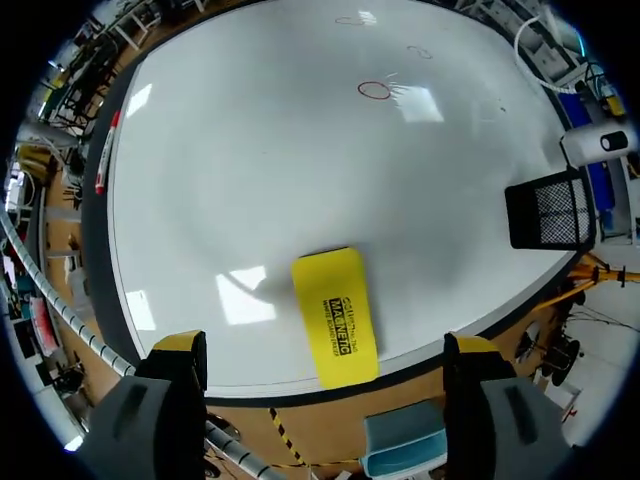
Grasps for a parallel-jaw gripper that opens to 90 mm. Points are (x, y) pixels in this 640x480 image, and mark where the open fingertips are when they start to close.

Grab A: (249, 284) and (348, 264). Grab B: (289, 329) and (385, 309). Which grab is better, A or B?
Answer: B

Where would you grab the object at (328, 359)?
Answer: [[294, 326], [380, 308]]

